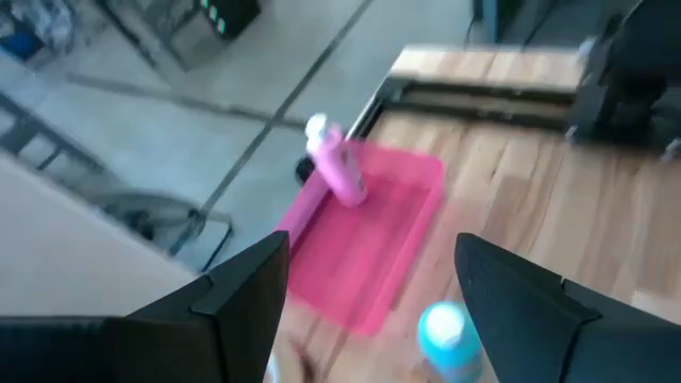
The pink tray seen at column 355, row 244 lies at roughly 51.8 cm from the camera.
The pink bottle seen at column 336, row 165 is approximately 5.0 cm in width.
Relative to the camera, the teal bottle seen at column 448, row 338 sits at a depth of 25.4 cm.
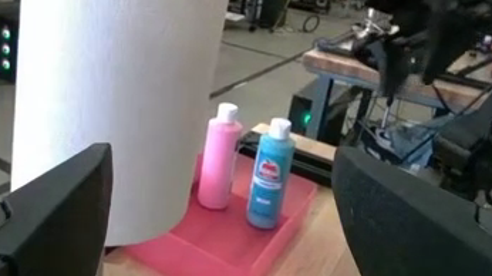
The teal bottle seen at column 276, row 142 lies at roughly 64.2 cm from the camera.
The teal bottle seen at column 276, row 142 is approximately 5.2 cm in width.
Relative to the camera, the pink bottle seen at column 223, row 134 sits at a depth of 67.7 cm.
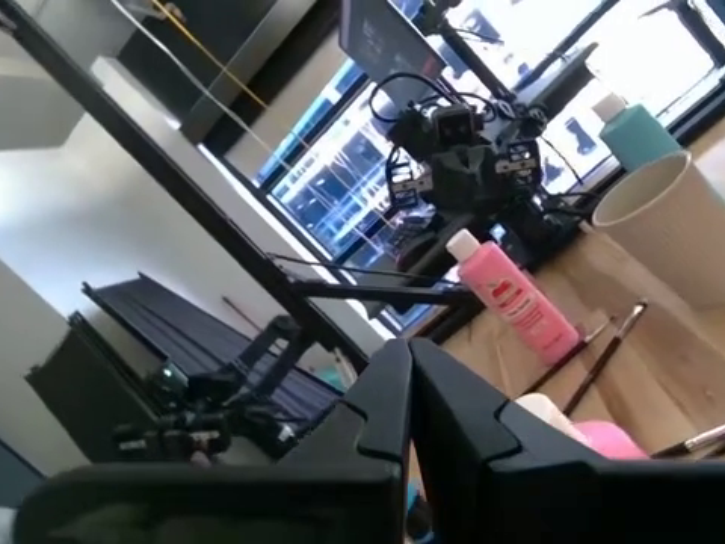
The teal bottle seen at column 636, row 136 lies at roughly 46.4 cm from the camera.
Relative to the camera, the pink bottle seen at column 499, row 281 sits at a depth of 47.8 cm.
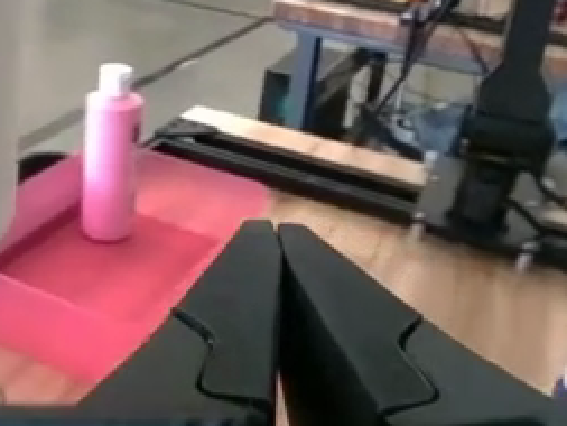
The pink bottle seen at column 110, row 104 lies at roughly 64.1 cm from the camera.
